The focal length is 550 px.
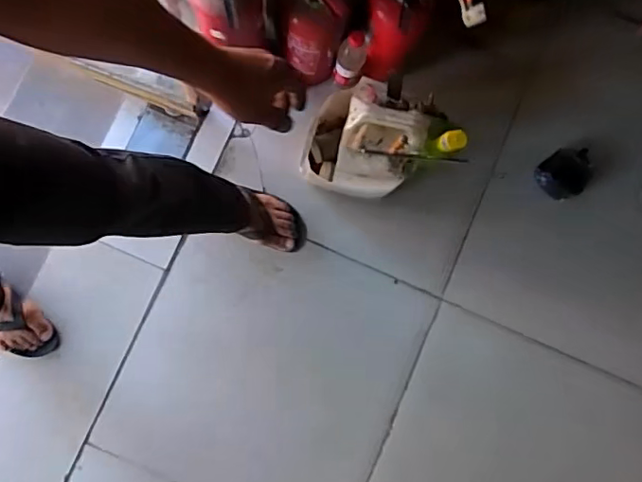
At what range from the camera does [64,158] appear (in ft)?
2.090

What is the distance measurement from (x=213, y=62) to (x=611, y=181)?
112.1 cm

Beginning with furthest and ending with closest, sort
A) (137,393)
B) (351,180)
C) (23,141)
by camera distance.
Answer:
1. (137,393)
2. (351,180)
3. (23,141)

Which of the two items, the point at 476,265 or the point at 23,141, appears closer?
the point at 23,141

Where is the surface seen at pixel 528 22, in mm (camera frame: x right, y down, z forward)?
(483, -511, 1283)

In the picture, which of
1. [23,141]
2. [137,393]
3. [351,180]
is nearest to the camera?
[23,141]

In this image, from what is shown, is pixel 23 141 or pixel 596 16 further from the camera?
pixel 596 16

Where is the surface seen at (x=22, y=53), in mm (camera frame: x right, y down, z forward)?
(-826, -518, 1462)

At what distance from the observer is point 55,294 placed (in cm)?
119.4

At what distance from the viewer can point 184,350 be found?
1269mm

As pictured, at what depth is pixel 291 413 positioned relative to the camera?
1308 mm

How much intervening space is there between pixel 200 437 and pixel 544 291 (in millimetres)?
859

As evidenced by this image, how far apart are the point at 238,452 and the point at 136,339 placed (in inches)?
13.56

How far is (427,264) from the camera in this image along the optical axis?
1.267 metres

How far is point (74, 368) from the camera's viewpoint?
3.992 feet

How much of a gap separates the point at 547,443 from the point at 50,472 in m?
1.097

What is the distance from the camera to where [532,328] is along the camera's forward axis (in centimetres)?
127.3

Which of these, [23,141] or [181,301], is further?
[181,301]

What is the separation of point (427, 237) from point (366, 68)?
1.322 ft

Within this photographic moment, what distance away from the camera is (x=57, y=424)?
1.198m

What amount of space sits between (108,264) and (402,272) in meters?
0.658

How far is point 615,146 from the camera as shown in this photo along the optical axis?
131.8cm

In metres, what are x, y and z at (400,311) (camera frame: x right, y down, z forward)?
(0.180, 0.160, 1.290)
